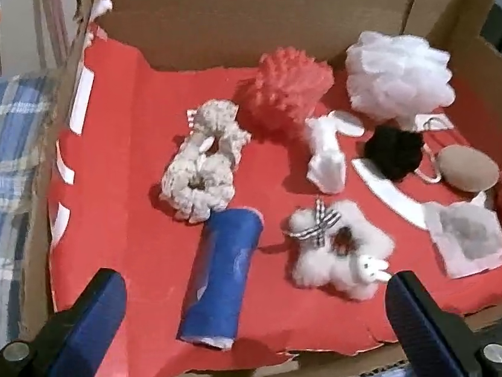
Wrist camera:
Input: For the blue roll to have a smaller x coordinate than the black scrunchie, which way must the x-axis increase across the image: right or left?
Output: right
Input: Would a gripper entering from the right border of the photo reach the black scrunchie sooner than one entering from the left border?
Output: yes
